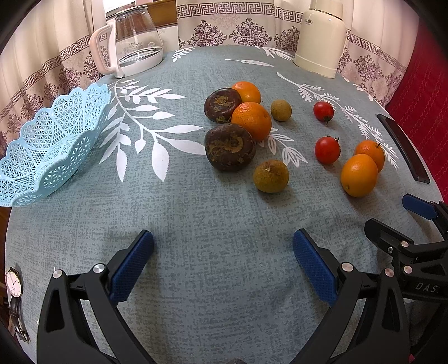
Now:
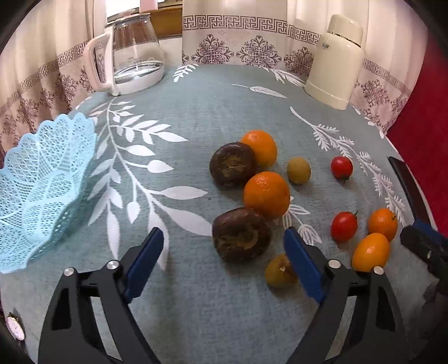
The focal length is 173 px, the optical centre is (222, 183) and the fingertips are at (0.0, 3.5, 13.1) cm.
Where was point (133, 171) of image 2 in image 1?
[140, 121]
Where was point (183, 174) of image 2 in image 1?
[182, 118]
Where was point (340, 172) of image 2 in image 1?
[322, 114]
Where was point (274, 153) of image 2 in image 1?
[258, 97]
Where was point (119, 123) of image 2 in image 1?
[126, 94]
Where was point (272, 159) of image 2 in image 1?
[257, 101]
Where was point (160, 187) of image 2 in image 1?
[163, 127]
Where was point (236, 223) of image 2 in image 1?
[222, 131]
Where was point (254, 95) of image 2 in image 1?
[244, 65]
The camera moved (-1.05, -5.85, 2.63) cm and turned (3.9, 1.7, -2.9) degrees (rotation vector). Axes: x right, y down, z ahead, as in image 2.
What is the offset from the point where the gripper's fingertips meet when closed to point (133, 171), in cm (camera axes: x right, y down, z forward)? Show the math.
Match in image 1: (140, 121)
Lens distortion: too large to triangulate
Depth by eye ≈ 16.9 cm
Right of the camera ≈ -9.5 cm
Down from the camera ≈ -1.3 cm
Offset = (right, down, depth) - fingertips = (-9.5, -1.3, 16.9) - (0.0, 3.5, 13.1) = (-9.5, -4.8, 3.8) cm
Is that point where the fingertips would close? no
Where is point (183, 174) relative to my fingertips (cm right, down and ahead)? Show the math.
Match in image 1: (182, 118)
Lens distortion: too large to triangulate
Depth by eye ≈ 16.9 cm
Right of the camera = (x - centre x) · depth / focal length = (183 - 222) · 16.9 / 173 = -3.8 cm
Down from the camera = (y - centre y) · depth / focal length = (174 - 183) · 16.9 / 173 = -0.9 cm
Offset = (right, down, depth) - fingertips = (-3.8, -0.9, 16.9) - (0.0, 3.5, 13.1) = (-3.8, -4.4, 3.8) cm
Is that point where the fingertips would close? no
